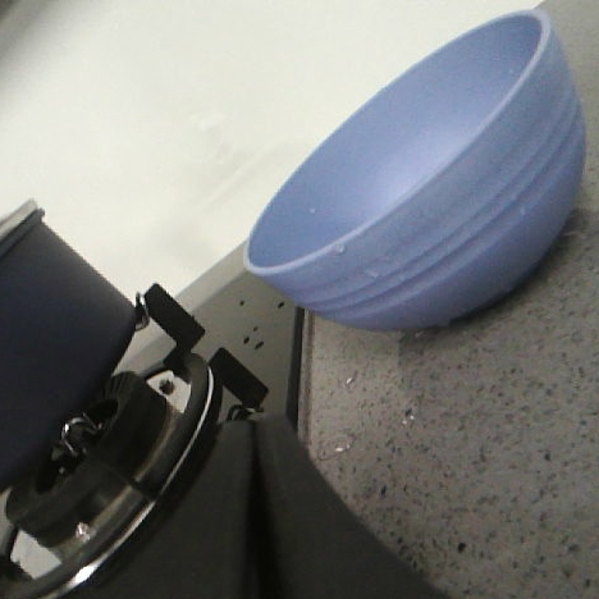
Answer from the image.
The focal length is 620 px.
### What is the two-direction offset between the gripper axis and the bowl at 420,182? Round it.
5 cm right, 4 cm up

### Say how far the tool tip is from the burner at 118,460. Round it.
23 cm

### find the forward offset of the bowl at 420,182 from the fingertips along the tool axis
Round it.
9 cm

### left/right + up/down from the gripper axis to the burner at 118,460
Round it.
7 cm left, 12 cm down

